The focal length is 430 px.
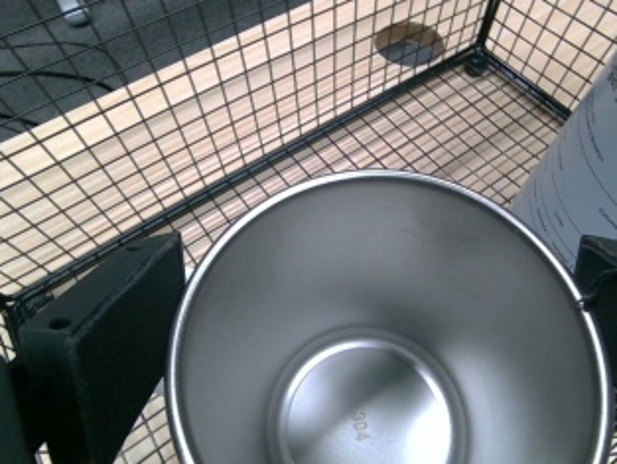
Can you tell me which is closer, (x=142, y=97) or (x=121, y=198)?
(x=121, y=198)

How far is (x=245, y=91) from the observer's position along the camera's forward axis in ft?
0.942

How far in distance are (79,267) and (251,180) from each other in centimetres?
9.8

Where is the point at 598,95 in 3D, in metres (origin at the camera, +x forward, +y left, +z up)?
(0.118, -0.084, 0.040)

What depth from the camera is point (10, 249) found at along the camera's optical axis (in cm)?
23.8

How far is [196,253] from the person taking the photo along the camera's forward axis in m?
0.228

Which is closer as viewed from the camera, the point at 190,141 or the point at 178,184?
the point at 178,184

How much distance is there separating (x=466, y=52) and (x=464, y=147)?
0.080 meters

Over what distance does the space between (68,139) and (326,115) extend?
0.529ft

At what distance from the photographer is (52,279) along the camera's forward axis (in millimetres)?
221

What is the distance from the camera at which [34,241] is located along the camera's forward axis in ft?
0.788

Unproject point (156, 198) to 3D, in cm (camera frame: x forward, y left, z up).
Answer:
(22.7, 7.8, 1.7)

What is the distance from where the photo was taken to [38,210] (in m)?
0.251

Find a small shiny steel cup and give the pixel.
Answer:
[385, 330]

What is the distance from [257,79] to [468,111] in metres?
0.141

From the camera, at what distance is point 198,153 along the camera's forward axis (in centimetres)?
26.3

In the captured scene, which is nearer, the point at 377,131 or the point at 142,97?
the point at 377,131

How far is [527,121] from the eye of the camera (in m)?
0.259
